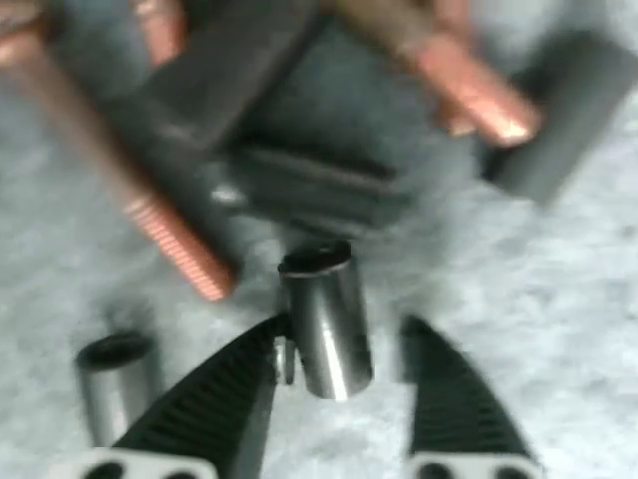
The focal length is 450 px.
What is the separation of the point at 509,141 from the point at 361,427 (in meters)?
0.089

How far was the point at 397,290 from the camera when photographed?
11.4 cm

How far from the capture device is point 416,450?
0.264 feet

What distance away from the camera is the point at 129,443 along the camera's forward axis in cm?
7.7

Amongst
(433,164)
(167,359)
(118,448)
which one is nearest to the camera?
(118,448)

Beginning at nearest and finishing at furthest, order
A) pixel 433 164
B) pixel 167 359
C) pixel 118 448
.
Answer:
pixel 118 448
pixel 433 164
pixel 167 359

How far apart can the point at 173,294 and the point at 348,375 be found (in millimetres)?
48

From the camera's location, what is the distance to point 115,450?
0.240 feet

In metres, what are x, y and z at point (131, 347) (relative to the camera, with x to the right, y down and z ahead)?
(-0.051, 0.028, 0.117)

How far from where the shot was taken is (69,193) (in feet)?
0.343

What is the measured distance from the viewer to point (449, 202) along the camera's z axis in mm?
105

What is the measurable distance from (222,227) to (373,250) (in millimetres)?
37

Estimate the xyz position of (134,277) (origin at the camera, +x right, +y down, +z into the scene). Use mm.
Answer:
(-49, 10, 113)

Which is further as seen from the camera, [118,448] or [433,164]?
[433,164]

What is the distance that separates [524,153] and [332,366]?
0.062 meters

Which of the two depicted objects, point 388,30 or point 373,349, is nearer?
point 388,30

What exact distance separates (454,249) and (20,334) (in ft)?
0.376

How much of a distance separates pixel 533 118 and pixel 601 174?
0.030 metres

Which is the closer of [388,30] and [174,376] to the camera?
[388,30]

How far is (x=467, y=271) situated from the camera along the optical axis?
0.112 meters

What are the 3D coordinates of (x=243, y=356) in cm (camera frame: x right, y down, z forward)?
(-1.9, 2.6, 10.2)

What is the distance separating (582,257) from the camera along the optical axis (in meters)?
0.110

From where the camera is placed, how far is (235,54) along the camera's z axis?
3.14 inches
